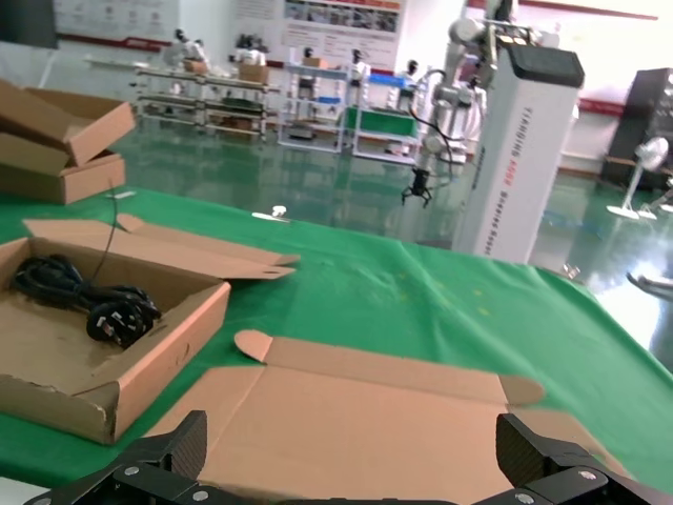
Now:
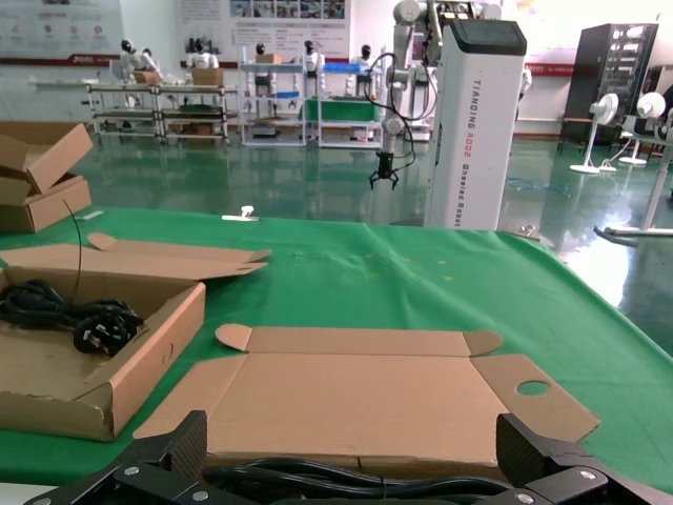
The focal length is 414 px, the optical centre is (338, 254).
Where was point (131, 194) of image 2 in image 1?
[164, 178]
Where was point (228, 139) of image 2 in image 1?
[265, 136]
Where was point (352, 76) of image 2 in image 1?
[395, 89]
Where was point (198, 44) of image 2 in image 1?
[248, 41]
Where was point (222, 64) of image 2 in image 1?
[269, 63]
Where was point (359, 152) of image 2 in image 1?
[391, 165]
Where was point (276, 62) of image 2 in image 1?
[321, 67]
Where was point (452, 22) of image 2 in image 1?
[510, 46]
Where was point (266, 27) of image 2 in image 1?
[316, 32]
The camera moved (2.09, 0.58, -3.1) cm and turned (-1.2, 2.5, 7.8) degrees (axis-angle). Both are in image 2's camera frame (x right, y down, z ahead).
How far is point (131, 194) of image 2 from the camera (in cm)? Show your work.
Same point in image 1: (164, 178)
Lens distortion: small
Corrected for the turn = (164, 178) rotated by (1.2, -2.5, -7.8) degrees = (132, 194)
Shift in x = 132 - 131 = 1 px, too small to triangulate
Estimated depth ≈ 343.4 cm
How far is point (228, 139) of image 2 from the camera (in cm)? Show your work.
Same point in image 1: (265, 136)
Lens distortion: small
Corrected for the turn = (265, 136) rotated by (1.2, -2.5, -7.8) degrees = (230, 138)
Shift in x = 230 - 228 = 2 px, too small to triangulate
Estimated depth ≈ 554.6 cm
